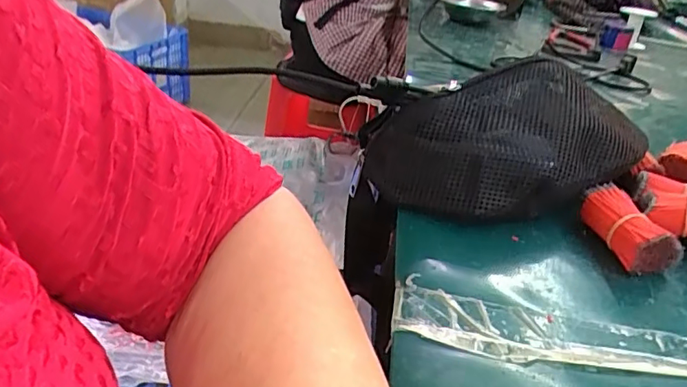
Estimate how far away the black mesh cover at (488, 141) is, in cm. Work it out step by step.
Edges: (382, 196), (616, 106)
Actual span ≈ 20.0 cm
Span in the image = √((616 - 382)² + (196 - 106)²) = 251 px
Focal length ≈ 540 px
Distance from the camera = focal length × actual span / span in the image = 540 × 20.0 / 251 = 43.0 cm
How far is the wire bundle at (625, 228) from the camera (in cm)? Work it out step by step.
Edges: (587, 191), (673, 266)
Actual span ≈ 8.2 cm
Span in the image = √((673 - 587)² + (266 - 191)²) = 114 px
Distance from the camera = focal length × actual span / span in the image = 540 × 8.2 / 114 = 38.8 cm
